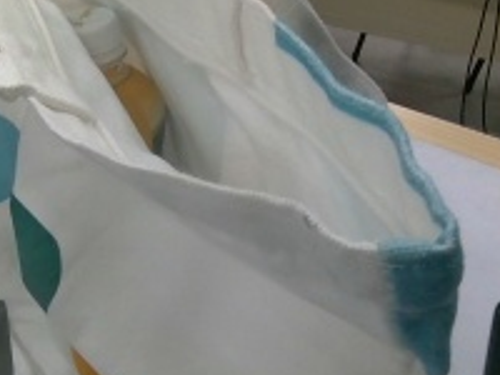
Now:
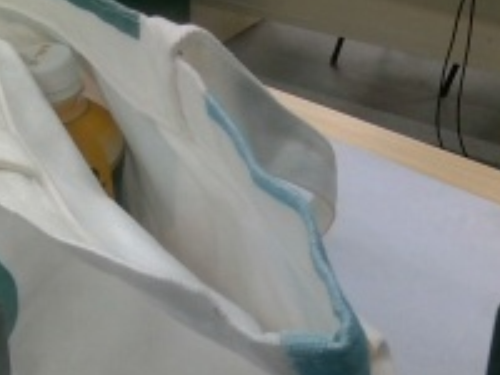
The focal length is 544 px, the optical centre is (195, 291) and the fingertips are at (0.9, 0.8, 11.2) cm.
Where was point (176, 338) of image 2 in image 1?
[233, 284]
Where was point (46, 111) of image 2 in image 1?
[92, 68]
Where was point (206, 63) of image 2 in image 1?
out of view
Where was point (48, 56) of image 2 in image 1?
[93, 17]
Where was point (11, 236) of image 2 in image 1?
[56, 194]
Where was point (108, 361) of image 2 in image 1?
[155, 320]
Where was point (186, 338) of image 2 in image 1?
[245, 282]
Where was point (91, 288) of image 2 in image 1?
[141, 242]
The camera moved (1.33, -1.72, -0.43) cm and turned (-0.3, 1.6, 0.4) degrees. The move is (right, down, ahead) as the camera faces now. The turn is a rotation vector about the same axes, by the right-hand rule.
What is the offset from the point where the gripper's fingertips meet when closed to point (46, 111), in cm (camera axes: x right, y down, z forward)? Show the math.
In image 1: (92, 68)
Lens distortion: small
Corrected for the turn = (92, 68) rotated by (0.3, -1.6, -0.4) degrees = (74, 64)
Shift in y = 64 - 111 = -47 px
Pixels from centre = 64 - 291 = -227 px
Depth = (focal length * move down - pixels from centre * move ahead) / shift = (544 * (-1.72) - (-227) * (-0.43)) / (-47) = (-935.68 - 97.61) / (-47) = -1033.29 / (-47) = 22.0 cm
Right of the camera = (x - centre x) * depth / focal length = (46 - 195) * 22.0 / 544 = -6.0 cm
Down from the camera = (y - centre y) * depth / focal length = (111 - 291) * 22.0 / 544 = -7.3 cm
From the fingertips = (right, down, depth) - fingertips = (-6.0, -7.3, 22.0) - (0.9, 0.8, 11.2) = (-6.9, -8.1, 10.8) cm
Is that point where the fingertips would close? no
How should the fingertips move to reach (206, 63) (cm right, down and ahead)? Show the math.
In image 1: out of view, so can't triangulate
Depth by eye: about 15.9 cm
Right of the camera = (x - centre x) * depth / focal length = (206 - 195) * 15.9 / 544 = 0.3 cm
Down from the camera = (y - centre y) * depth / focal length = (63 - 291) * 15.9 / 544 = -6.7 cm
From the fingertips = (right, down, depth) - fingertips = (0.3, -6.7, 15.9) - (0.9, 0.8, 11.2) = (-0.6, -7.5, 4.7) cm
Is that point where the fingertips would close? no
